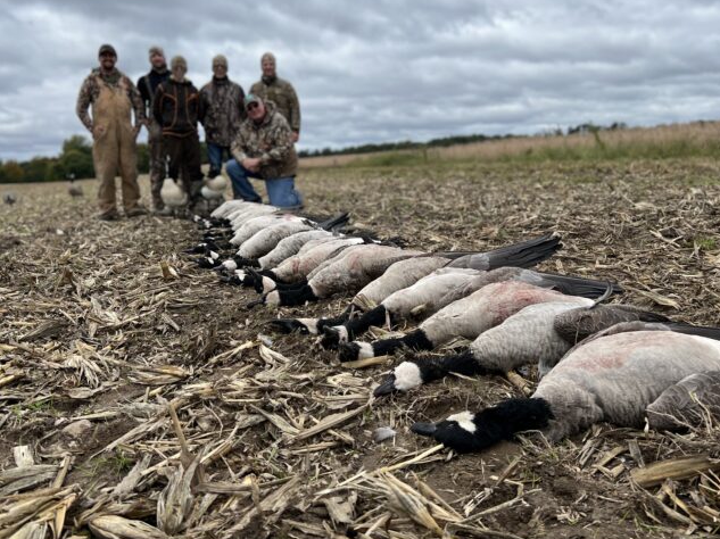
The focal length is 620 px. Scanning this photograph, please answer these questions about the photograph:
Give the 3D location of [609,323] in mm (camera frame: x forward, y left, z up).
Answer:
(3356, -1348, -291)

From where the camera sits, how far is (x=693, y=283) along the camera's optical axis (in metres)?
4.57

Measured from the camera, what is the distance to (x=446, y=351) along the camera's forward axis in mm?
3813

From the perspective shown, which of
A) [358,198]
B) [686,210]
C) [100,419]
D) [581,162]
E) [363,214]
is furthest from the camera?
[581,162]

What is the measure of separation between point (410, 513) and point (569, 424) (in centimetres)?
92

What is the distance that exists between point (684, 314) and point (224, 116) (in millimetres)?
8569

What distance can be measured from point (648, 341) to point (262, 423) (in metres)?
1.92

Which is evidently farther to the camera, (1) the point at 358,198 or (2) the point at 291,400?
(1) the point at 358,198

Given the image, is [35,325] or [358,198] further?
[358,198]

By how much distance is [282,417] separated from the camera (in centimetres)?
312

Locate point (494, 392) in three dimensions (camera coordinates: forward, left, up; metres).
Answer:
(3.24, -0.70, -0.64)

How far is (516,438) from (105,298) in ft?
13.0

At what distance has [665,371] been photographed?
2850 millimetres

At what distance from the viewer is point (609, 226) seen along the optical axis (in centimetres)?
650

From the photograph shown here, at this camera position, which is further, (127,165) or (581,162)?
(581,162)

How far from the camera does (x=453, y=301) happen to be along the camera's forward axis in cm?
424

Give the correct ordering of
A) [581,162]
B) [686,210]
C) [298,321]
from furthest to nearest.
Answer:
[581,162]
[686,210]
[298,321]

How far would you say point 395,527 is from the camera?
89.5 inches

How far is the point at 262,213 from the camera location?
8.65 metres

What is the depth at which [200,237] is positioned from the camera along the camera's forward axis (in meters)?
8.72

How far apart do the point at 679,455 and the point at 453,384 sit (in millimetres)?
1152

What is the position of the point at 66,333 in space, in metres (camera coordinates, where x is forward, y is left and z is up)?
(4.59, 2.16, -0.47)

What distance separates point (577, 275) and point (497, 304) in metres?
1.50
